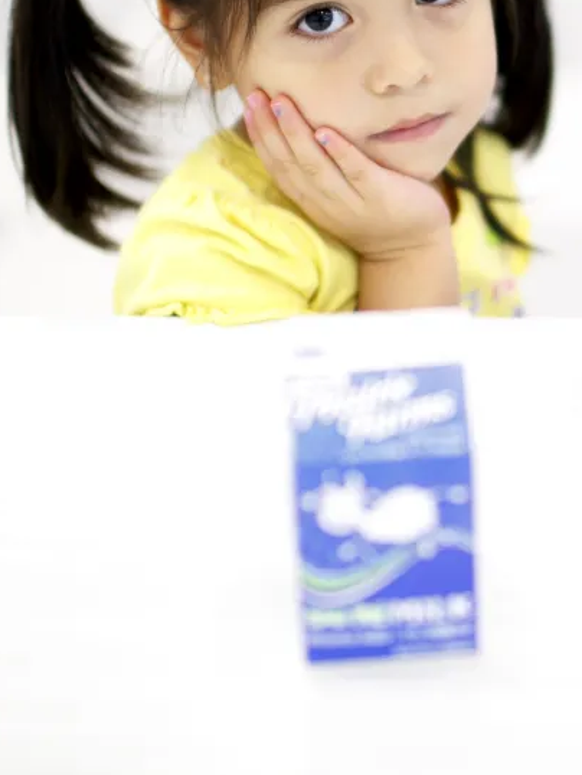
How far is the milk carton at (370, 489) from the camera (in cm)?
66.2
